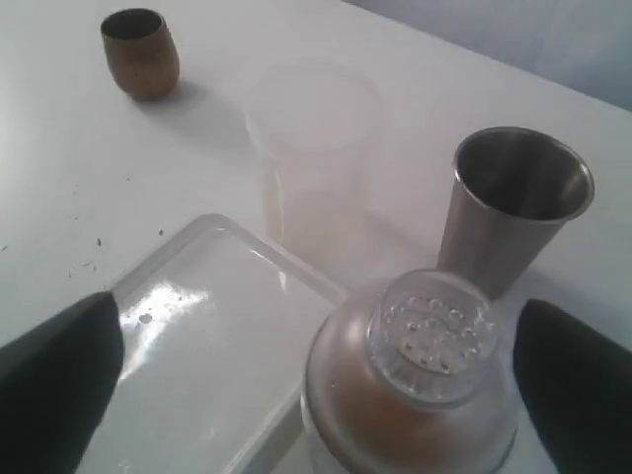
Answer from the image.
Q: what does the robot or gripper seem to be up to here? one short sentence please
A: It seems to be reaching for or holding a rounded container with a clear, knobby top.
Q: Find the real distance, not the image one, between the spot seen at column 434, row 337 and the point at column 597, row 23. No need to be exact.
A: 57 cm
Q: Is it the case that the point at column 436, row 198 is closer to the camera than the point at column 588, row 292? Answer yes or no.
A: no
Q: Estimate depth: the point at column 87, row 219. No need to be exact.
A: 46 cm
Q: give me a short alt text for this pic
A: gripper over a white table with cups and a tray
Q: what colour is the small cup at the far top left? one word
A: brown
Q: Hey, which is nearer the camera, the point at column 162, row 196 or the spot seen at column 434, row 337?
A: the spot seen at column 434, row 337
